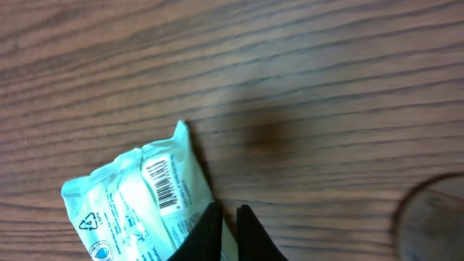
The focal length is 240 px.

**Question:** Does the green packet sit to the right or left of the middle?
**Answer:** Left.

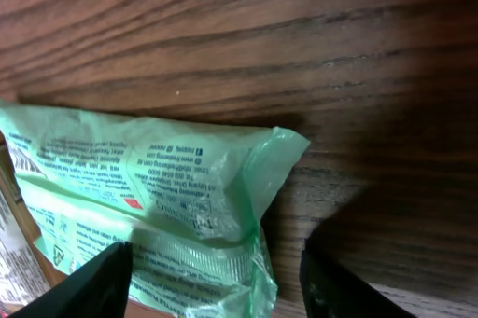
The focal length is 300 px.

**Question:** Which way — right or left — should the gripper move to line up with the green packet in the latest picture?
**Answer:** Left.

